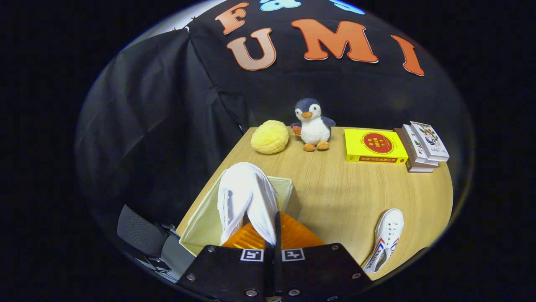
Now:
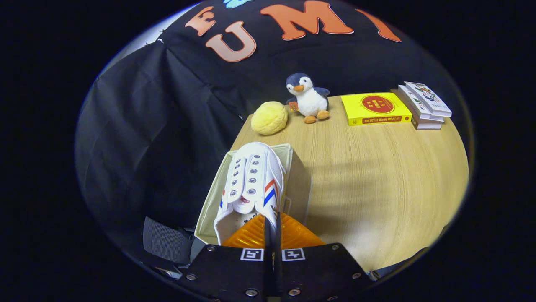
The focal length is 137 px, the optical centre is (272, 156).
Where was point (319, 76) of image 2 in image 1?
[329, 102]
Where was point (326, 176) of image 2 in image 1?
[314, 206]
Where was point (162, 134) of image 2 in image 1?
[160, 127]
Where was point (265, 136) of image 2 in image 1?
[262, 154]
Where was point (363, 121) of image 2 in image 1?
[360, 158]
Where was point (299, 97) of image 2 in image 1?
[304, 124]
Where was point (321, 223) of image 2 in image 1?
hidden
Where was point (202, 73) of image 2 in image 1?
[214, 74]
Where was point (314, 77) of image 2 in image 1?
[324, 103]
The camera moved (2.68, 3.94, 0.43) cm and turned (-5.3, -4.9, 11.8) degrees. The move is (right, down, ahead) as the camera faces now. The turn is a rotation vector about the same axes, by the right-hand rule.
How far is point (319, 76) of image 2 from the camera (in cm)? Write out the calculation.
Match in image 1: (329, 102)
Lens distortion: too large to triangulate
Depth by eye: about 57.3 cm
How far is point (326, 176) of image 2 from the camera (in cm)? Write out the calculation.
Match in image 1: (314, 206)
Lens distortion: too large to triangulate
Depth by eye: about 35.7 cm
